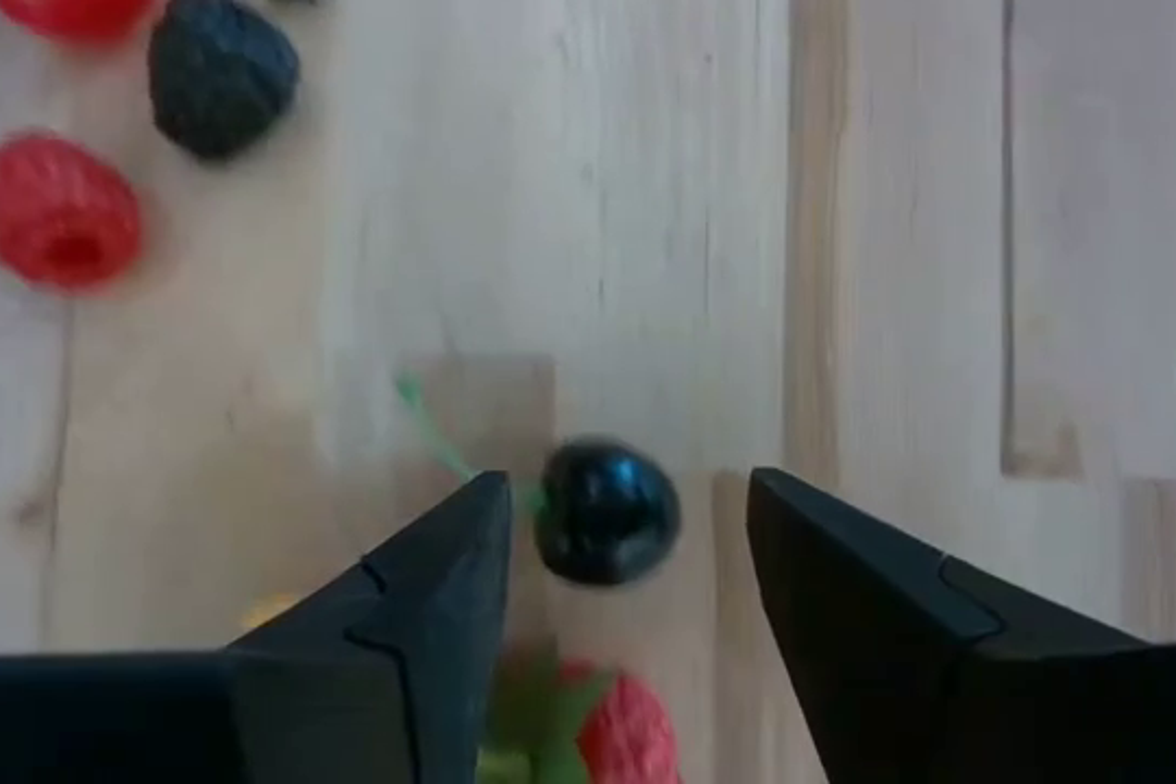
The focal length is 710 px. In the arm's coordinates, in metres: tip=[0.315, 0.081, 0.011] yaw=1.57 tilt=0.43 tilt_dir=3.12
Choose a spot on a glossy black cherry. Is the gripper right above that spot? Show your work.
Glossy black cherry: at (608, 512)
Spot straight below the gripper: (642, 507)
Gap right in the picture ≈ -0.006 m
Gap up in the picture ≈ -0.001 m
Picture right, in the arm's axes = (cos(yaw), sin(yaw)) = (cos(1.57), sin(1.57)) = (0.001, 1.000)
Picture up, in the arm's axes = (-sin(yaw), cos(yaw)) = (-1.000, 0.001)
Move = gap right · picture right + gap up · picture up = -0.006 · (0.001, 1.000) + (-0.001) · (-1.000, 0.001) = (0.001, -0.006) m
Target = tip + move = (0.315, 0.081) + (0.001, -0.006) = (0.316, 0.075) m
Distance to move = √(0.001² + (-0.006)²) = 0.006 m
Lined up (within 0.02 m)? 0.006 < 0.02, so yes
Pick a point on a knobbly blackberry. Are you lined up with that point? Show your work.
Knobbly blackberry: at (223, 75)
Spot straight below the gripper: (642, 507)
Gap right in the picture ≈ -0.068 m
Gap up in the picture ≈ 0.070 m
Picture right, in the arm's axes = (cos(yaw), sin(yaw)) = (cos(1.57), sin(1.57)) = (0.001, 1.000)
Picture up, in the arm's axes = (-sin(yaw), cos(yaw)) = (-1.000, 0.001)
Move = gap right · picture right + gap up · picture up = -0.068 · (0.001, 1.000) + 0.070 · (-1.000, 0.001) = (-0.070, -0.068) m
Target = tip + move = (0.315, 0.081) + (-0.070, -0.068) = (0.245, 0.013) m
Distance to move = √((-0.070)² + (-0.068)²) = 0.098 m
Lined up (within 0.02 m)? 0.098 ≥ 0.02, so no
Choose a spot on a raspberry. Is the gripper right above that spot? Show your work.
Raspberry: at (57, 212)
Spot straight below the gripper: (642, 507)
Gap right in the picture ≈ -0.093 m
Gap up in the picture ≈ 0.047 m
Picture right, in the arm's axes = (cos(yaw), sin(yaw)) = (cos(1.57), sin(1.57)) = (0.001, 1.000)
Picture up, in the arm's axes = (-sin(yaw), cos(yaw)) = (-1.000, 0.001)
Move = gap right · picture right + gap up · picture up = -0.093 · (0.001, 1.000) + 0.047 · (-1.000, 0.001) = (-0.047, -0.093) m
Target = tip + move = (0.315, 0.081) + (-0.047, -0.093) = (0.268, -0.012) m
Distance to move = √((-0.047)² + (-0.093)²) = 0.104 m
Lined up (within 0.02 m)? 0.104 ≥ 0.02, so no
